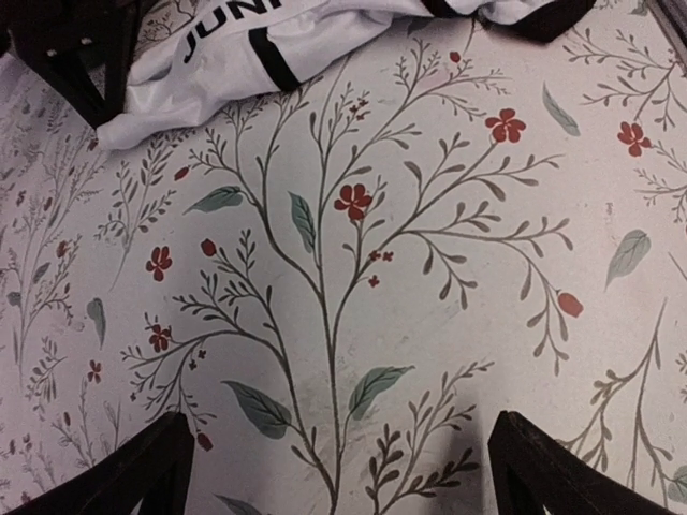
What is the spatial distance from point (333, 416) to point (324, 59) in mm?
161

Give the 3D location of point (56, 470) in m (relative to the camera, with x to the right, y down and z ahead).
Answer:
(-0.162, 0.124, 0.138)

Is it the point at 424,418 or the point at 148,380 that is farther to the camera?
the point at 148,380

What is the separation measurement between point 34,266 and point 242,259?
0.567 feet

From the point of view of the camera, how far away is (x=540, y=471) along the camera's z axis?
0.212 ft

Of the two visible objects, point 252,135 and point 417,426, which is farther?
point 252,135

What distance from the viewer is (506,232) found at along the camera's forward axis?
125 mm

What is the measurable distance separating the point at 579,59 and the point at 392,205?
128mm

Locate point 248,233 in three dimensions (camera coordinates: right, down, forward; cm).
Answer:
(-3.9, -0.8, 15.1)

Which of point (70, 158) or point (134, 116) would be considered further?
point (70, 158)

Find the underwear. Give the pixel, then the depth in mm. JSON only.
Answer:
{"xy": [268, 43], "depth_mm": 156}

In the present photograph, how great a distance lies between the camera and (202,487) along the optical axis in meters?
0.121

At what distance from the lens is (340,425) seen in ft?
0.388

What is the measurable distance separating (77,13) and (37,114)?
0.782 feet

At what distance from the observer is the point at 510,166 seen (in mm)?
133

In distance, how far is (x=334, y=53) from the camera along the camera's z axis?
6.52 inches

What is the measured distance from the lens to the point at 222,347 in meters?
0.138

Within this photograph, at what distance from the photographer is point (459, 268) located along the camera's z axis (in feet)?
0.412
